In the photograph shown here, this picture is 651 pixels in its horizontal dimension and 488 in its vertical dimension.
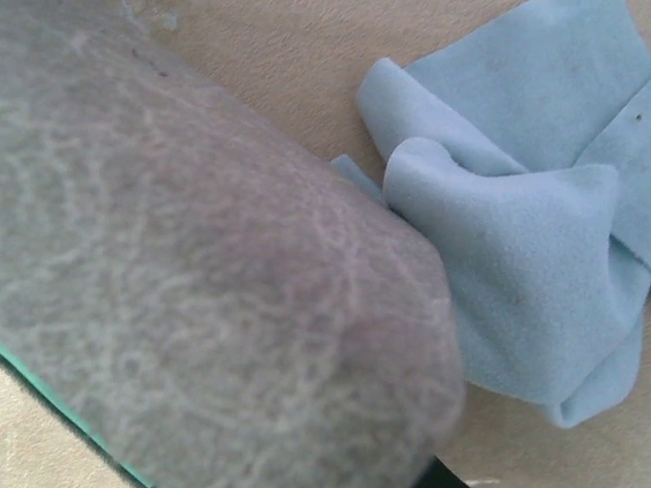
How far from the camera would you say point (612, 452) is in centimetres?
10.1

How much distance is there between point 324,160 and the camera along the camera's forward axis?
4.22 inches

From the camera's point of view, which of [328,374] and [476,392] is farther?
[476,392]

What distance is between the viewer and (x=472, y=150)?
9.8 cm

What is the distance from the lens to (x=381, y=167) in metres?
0.106

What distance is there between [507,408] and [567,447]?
0.015 meters

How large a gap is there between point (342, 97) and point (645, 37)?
2.60 inches

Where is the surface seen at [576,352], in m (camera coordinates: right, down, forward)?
(0.048, 0.021, 0.088)

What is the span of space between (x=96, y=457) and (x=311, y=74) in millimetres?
114

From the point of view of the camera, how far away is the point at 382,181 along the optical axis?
0.348 ft

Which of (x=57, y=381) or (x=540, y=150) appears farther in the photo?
(x=540, y=150)

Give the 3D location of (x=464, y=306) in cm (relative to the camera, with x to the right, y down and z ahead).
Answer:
(2.6, 1.2, 8.7)

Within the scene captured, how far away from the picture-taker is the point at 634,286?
0.308 ft

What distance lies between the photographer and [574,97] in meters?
0.100

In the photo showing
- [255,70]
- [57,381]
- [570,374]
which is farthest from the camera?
[255,70]

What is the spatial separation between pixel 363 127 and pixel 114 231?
0.067m

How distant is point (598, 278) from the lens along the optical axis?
8.5 cm

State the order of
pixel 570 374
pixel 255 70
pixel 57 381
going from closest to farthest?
1. pixel 57 381
2. pixel 570 374
3. pixel 255 70

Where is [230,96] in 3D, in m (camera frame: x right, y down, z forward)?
(-0.023, -0.035, 0.106)

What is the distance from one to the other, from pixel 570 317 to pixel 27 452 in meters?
0.140

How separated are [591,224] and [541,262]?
0.012 m

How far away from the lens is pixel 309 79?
0.108 metres

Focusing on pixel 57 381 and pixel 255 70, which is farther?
pixel 255 70
